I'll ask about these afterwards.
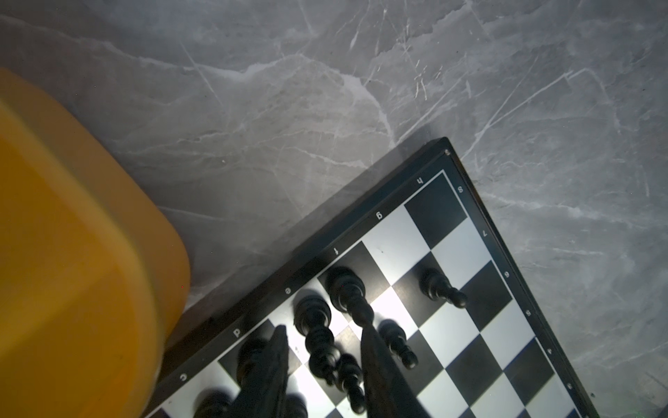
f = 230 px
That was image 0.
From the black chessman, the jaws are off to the left as seen in the photo.
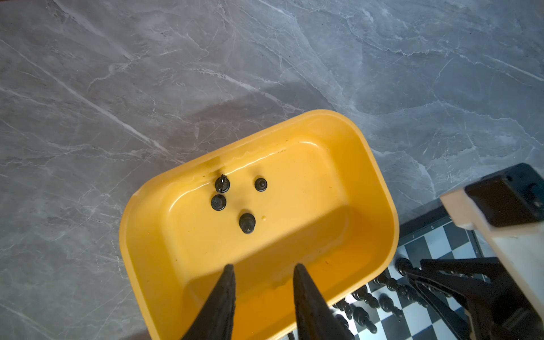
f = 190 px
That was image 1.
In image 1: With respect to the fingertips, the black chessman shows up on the right side of the frame.
